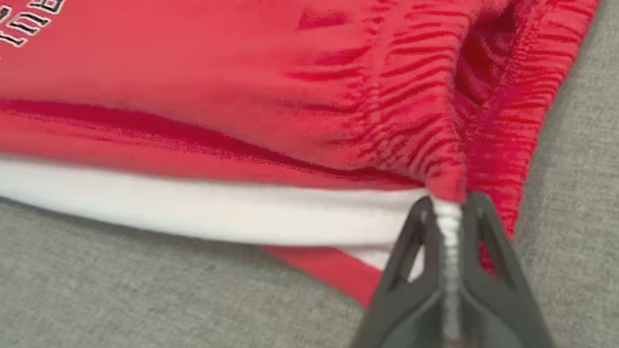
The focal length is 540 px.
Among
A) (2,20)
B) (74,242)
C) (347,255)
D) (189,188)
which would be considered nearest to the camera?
(347,255)

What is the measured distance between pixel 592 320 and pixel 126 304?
0.122 m

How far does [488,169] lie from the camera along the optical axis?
12.4 centimetres

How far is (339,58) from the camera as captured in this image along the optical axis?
0.140 m

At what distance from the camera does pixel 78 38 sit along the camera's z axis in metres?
0.226

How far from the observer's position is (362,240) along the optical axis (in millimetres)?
128

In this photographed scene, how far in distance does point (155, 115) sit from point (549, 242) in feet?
0.397

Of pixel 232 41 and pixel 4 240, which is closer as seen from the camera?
pixel 232 41

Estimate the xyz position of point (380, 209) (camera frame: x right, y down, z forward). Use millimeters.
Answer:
(17, 8, 128)

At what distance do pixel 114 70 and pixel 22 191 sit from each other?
0.053 m

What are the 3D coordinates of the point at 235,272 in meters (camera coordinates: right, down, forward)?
(-0.019, 0.026, 0.152)

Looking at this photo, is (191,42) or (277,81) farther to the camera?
(191,42)

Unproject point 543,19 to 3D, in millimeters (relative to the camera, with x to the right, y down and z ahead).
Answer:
(67, -45, 146)

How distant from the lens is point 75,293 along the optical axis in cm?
17.4

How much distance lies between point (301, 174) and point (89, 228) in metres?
0.079

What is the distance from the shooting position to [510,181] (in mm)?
121

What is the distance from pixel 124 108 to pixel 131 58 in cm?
2.0

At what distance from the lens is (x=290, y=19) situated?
16.9 cm

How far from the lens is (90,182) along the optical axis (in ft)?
0.615

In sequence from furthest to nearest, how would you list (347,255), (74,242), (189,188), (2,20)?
(2,20)
(74,242)
(189,188)
(347,255)

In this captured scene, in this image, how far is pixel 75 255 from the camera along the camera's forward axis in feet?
0.601

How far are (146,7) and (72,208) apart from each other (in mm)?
81

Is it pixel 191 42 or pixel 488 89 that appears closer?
pixel 488 89
